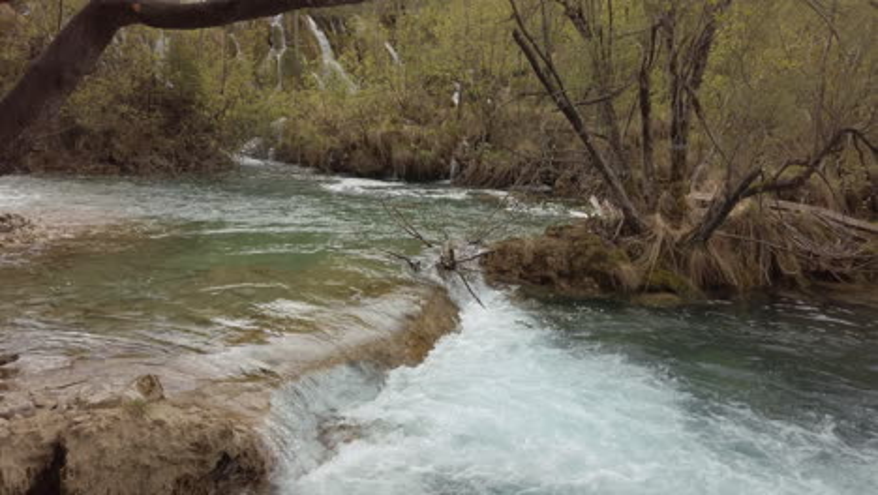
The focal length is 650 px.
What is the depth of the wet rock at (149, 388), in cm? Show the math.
Opposite edges: (133, 386), (163, 386)
True size ≈ 22.9 cm
Size in pixels = 163 − 133 = 30 px
Depth = focal length × true size ÷ size in pixels = 650 × 22.9 ÷ 30 = 496.2 cm
